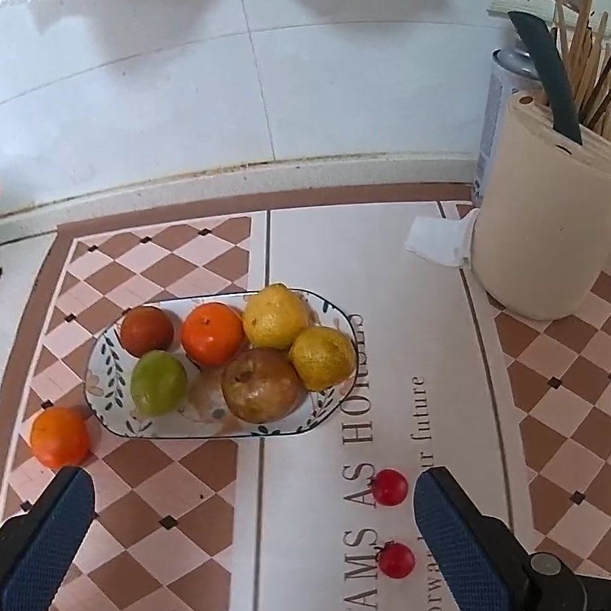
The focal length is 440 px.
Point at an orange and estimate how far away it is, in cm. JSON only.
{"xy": [213, 327], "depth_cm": 41.0}
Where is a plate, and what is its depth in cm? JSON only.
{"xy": [201, 418], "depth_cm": 41.4}
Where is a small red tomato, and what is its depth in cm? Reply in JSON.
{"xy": [396, 560], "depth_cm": 30.5}
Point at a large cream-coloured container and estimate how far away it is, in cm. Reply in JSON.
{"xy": [556, 204], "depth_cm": 29.4}
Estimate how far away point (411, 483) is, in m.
0.356
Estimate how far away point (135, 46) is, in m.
0.393
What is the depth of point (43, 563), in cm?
8.0
